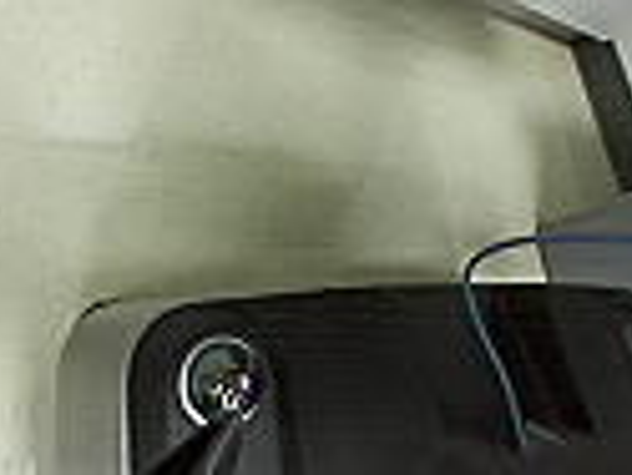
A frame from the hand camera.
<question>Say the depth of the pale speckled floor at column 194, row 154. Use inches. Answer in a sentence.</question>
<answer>From the viewpoint of this photo, the pale speckled floor at column 194, row 154 is 25.4in away.</answer>
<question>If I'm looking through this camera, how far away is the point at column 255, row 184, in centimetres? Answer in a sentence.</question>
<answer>The z-distance from the camera to the point at column 255, row 184 is 68.3cm.</answer>
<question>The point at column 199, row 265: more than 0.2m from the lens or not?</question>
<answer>Yes</answer>
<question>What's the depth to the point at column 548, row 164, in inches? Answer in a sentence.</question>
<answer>In this image, the depth of the point at column 548, row 164 is roughly 44.8in.</answer>
